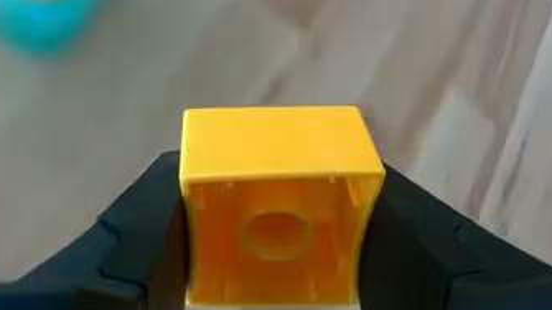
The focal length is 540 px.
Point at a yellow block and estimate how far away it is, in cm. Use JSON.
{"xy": [277, 198], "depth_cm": 8.5}
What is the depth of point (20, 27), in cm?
21.9
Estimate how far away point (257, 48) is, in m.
0.287
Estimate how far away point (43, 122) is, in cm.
24.1
